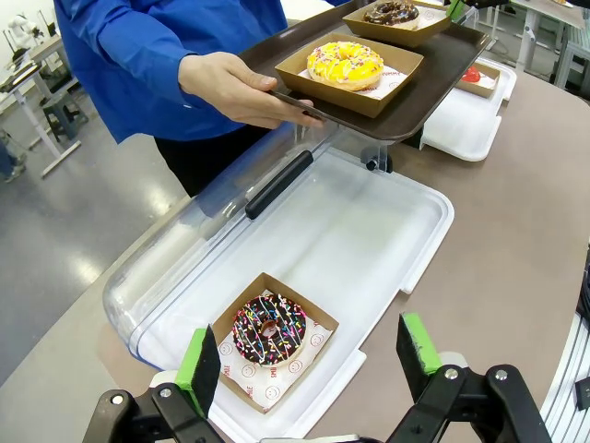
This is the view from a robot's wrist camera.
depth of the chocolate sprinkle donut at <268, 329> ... 39.2 cm
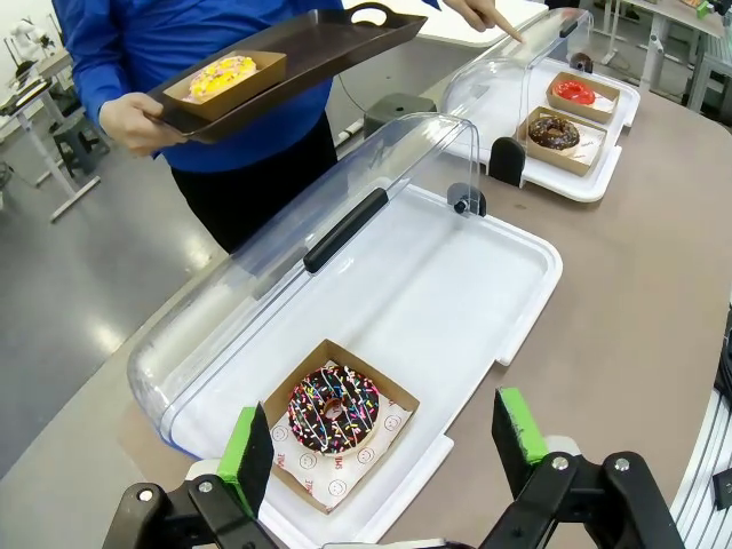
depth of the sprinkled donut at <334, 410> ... 39.2 cm
